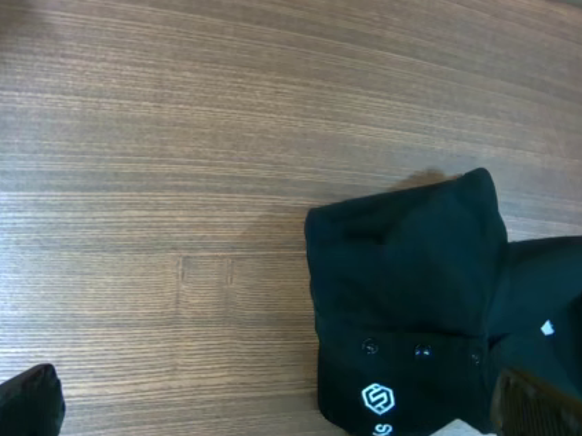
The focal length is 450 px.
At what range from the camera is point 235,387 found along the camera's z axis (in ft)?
1.064

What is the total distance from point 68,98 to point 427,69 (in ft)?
0.988

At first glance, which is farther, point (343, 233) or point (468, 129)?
point (468, 129)

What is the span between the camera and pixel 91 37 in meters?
0.314

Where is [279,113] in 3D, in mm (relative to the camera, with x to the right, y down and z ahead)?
(-9, -83, 357)

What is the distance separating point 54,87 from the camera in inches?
11.91

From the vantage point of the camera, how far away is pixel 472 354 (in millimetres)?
298

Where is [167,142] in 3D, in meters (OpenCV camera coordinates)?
(-0.090, -0.055, 0.325)

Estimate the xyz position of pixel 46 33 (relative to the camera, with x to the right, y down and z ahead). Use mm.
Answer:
(-168, -127, 304)

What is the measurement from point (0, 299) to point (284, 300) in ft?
0.631

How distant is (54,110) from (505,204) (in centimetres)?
39.1

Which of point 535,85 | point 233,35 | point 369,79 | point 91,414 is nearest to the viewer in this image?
point 91,414

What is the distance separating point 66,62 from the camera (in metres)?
0.307

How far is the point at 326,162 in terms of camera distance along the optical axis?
36.7cm

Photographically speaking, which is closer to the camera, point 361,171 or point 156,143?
point 156,143

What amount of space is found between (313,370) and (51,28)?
0.312 metres

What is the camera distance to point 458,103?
1.376 ft

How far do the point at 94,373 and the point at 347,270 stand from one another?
0.186 meters

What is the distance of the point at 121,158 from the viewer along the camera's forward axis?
313 mm

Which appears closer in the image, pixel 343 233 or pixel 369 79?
pixel 343 233

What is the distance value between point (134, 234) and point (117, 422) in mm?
128

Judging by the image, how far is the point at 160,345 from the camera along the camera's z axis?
1.014 ft

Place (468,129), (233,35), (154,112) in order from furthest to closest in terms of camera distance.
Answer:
1. (468,129)
2. (233,35)
3. (154,112)
